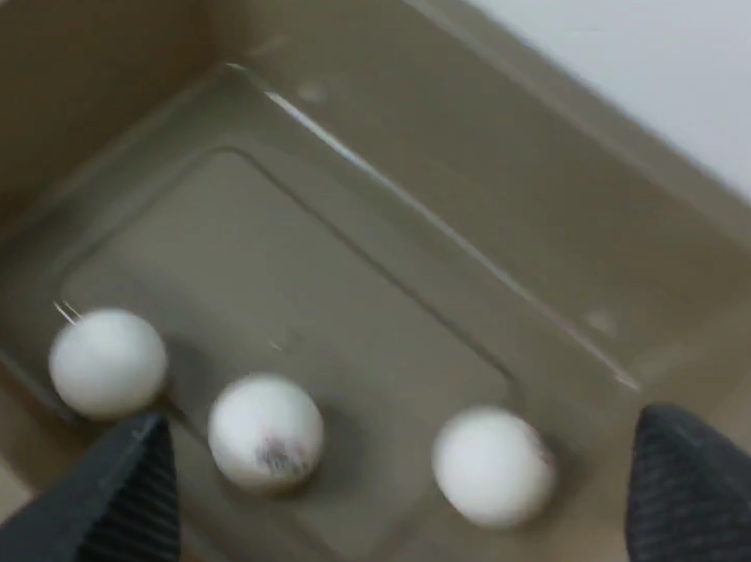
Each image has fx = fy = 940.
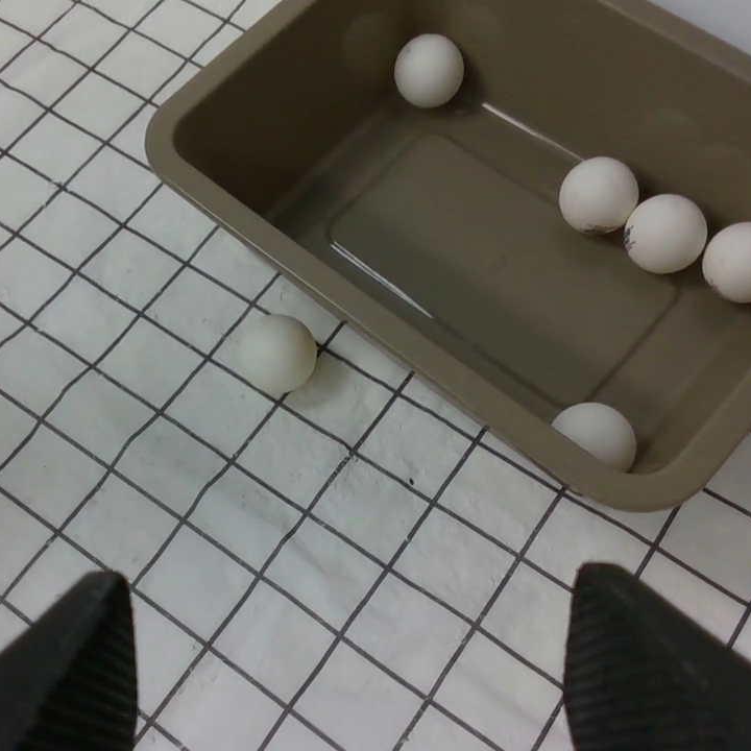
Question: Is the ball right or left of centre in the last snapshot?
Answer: right

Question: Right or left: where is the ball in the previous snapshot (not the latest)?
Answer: right

